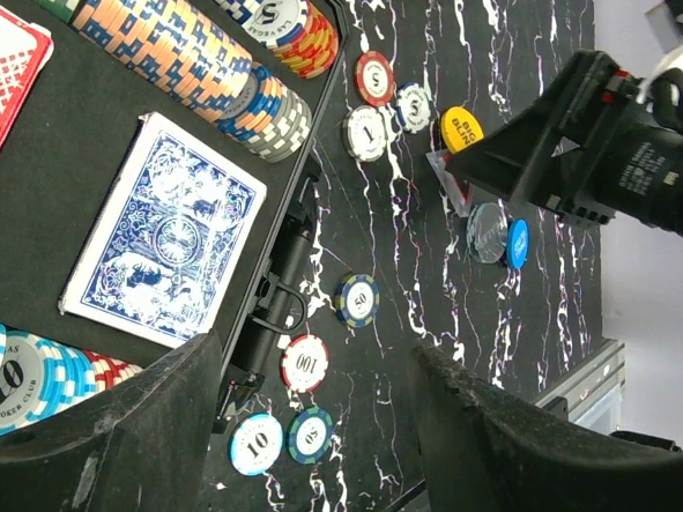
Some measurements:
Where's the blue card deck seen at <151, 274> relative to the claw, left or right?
Left.
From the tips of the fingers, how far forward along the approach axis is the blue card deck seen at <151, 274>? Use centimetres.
Roughly 5.7 centimetres.
